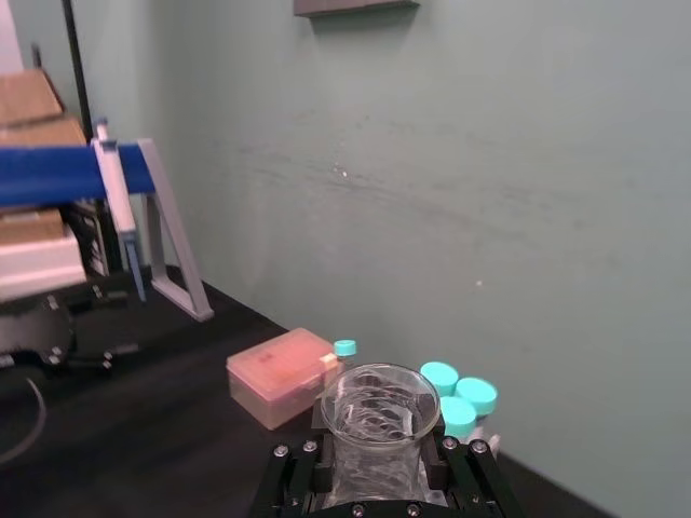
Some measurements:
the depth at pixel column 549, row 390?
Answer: 665 millimetres
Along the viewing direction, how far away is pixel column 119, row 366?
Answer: 515 millimetres
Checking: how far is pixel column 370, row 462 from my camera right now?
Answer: 132 millimetres
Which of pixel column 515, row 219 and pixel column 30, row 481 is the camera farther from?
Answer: pixel column 515, row 219
